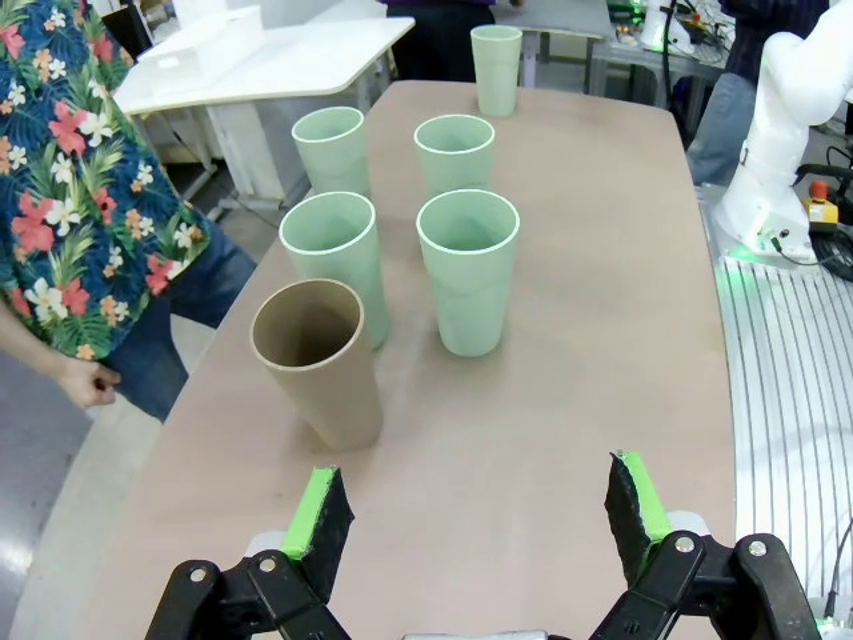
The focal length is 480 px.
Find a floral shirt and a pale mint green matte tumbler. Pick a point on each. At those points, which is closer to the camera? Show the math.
Floral shirt: at (99, 232), depth ≈ 58.7 cm
Pale mint green matte tumbler: at (469, 226), depth ≈ 45.7 cm
Compare the depths: 45.7 < 58.7
Answer: pale mint green matte tumbler
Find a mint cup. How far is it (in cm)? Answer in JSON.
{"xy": [336, 174], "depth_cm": 55.9}
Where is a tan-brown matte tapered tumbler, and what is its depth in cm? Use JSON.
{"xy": [309, 334], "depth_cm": 40.7}
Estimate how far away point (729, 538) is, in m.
0.36
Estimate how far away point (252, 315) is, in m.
0.58
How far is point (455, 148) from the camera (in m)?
0.55
